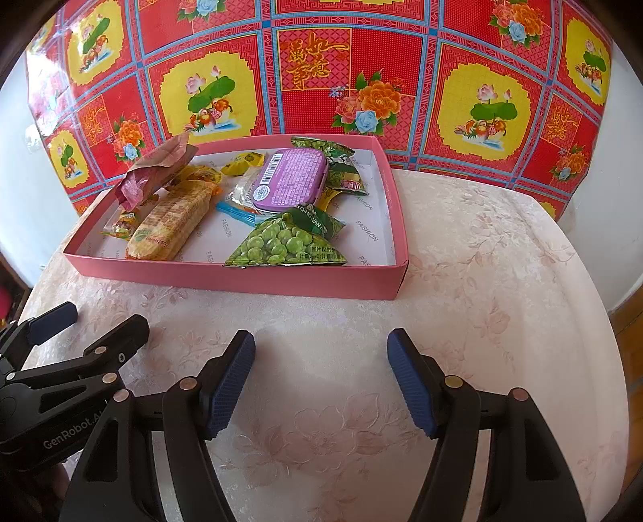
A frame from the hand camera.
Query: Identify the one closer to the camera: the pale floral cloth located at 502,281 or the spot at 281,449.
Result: the spot at 281,449
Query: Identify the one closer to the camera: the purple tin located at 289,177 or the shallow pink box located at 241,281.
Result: the shallow pink box
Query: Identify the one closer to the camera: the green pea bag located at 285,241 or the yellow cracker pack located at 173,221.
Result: the green pea bag
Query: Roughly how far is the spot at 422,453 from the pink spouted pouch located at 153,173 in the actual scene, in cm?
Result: 24.4 centimetres
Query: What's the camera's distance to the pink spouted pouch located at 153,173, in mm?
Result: 144 millimetres
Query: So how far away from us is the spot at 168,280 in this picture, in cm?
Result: 13.7 centimetres
